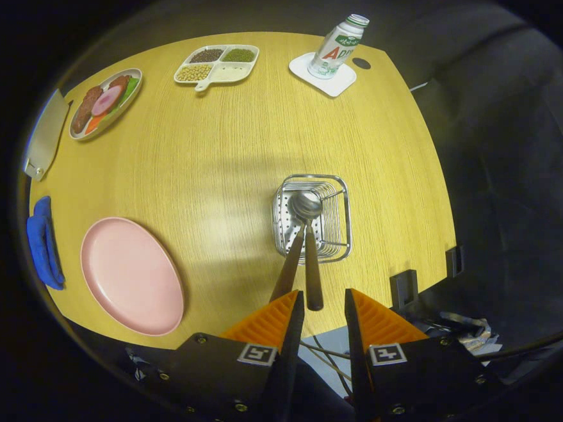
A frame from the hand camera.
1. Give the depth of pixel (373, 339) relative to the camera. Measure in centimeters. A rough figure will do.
7
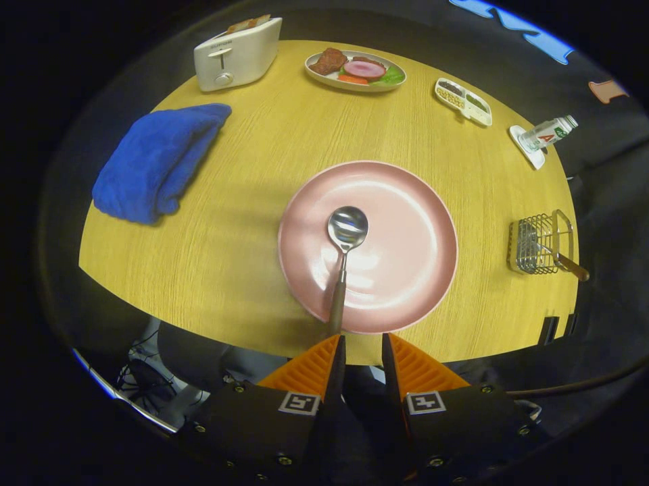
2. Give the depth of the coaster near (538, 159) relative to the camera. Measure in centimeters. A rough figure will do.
33
